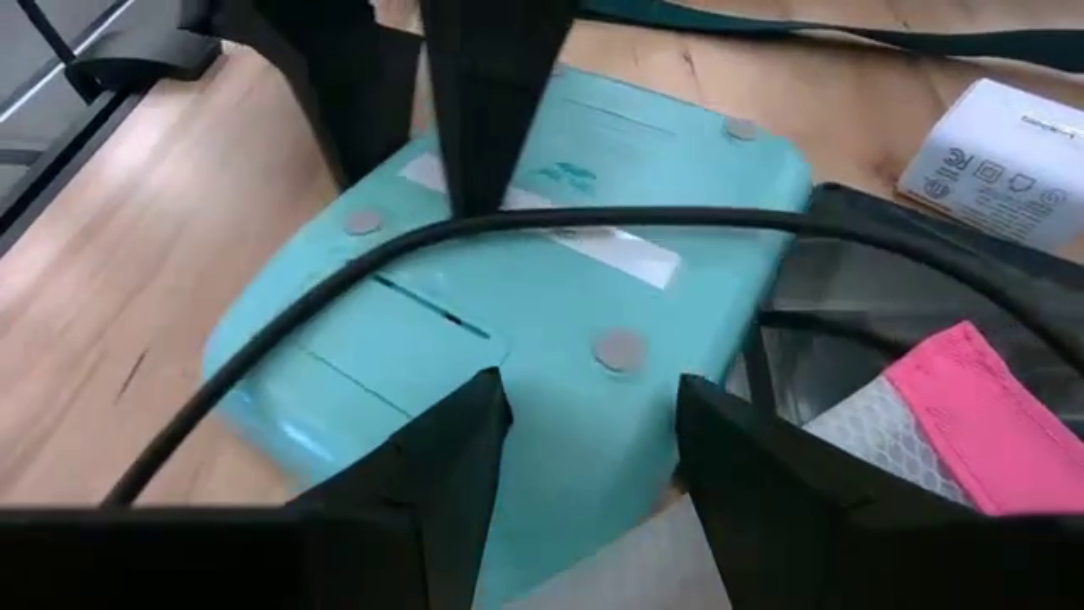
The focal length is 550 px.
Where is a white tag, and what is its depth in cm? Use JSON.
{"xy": [1000, 144], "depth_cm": 14.3}
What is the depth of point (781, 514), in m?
0.07
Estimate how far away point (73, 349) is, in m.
0.14
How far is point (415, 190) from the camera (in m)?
0.14
